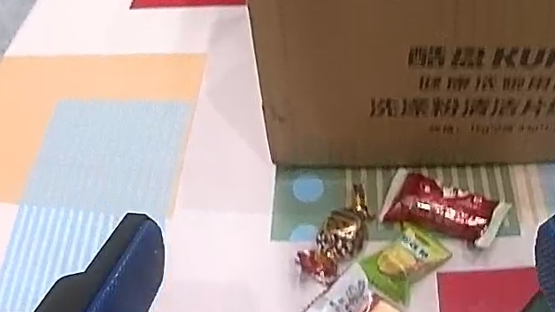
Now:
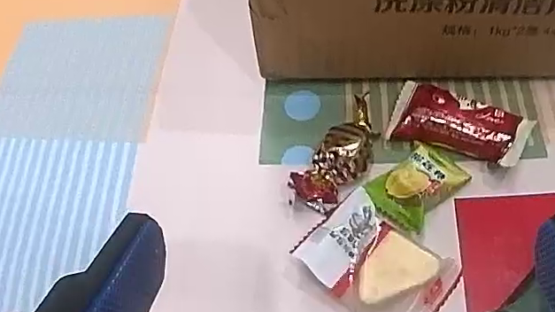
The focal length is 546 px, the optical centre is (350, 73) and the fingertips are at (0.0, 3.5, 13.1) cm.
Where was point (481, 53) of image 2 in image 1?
[464, 145]
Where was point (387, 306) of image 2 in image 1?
out of view
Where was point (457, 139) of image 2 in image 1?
[440, 223]
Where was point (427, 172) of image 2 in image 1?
[413, 251]
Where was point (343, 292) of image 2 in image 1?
out of view
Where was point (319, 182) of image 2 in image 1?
[321, 258]
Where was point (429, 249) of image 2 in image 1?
out of view
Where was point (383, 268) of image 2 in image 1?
out of view
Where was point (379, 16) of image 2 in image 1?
[374, 119]
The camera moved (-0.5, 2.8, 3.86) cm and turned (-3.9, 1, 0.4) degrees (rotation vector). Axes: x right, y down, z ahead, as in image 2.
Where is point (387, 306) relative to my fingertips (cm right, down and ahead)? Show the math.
Match in image 1: out of view, so can't triangulate
Depth ≈ 19.2 cm
Right of the camera ≈ 1.4 cm
Down from the camera ≈ 8.8 cm
Offset = (right, down, depth) - fingertips = (1.4, 8.8, 19.2) - (0.0, 3.5, 13.1) = (1.4, 5.3, 6.1) cm
Would the fingertips close on that exact spot? no
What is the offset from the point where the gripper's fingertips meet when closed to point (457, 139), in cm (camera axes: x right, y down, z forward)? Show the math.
Match in image 1: (440, 223)
Lens distortion: too large to triangulate
Depth ≈ 23.2 cm
Right of the camera = (x - centre x) × depth / focal length = (457 - 350) × 23.2 / 546 = 4.5 cm
Down from the camera = (y - centre y) × depth / focal length = (139 - 73) × 23.2 / 546 = 2.8 cm
Offset = (right, down, depth) - fingertips = (4.5, 2.8, 23.2) - (0.0, 3.5, 13.1) = (4.5, -0.7, 10.1) cm
Would the fingertips close on that exact spot? no
